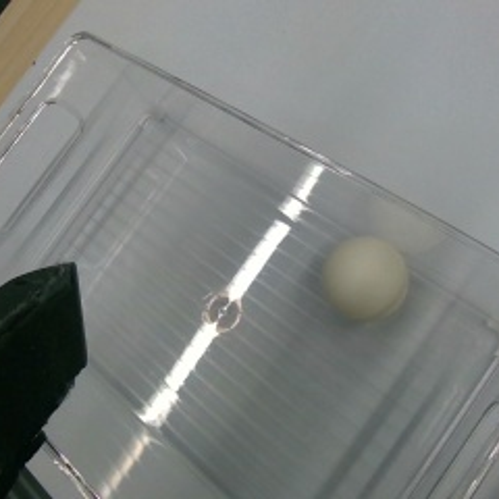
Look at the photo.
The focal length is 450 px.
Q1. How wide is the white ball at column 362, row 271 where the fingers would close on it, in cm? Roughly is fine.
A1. approx. 4 cm

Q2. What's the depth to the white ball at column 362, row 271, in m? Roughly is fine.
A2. approx. 0.22 m

